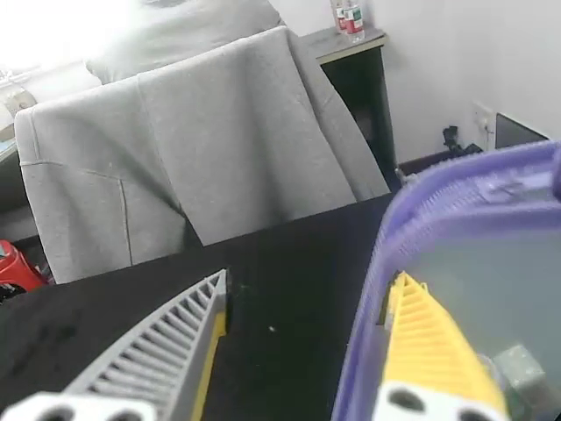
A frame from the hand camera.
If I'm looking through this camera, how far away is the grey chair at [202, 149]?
It's 653 mm away.

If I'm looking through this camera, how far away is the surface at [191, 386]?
It's 87 mm away.

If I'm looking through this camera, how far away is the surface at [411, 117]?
It's 1768 mm away.

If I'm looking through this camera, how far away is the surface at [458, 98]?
It's 1710 mm away.

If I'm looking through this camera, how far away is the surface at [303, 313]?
It's 436 mm away.

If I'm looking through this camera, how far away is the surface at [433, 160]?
It's 1823 mm away.

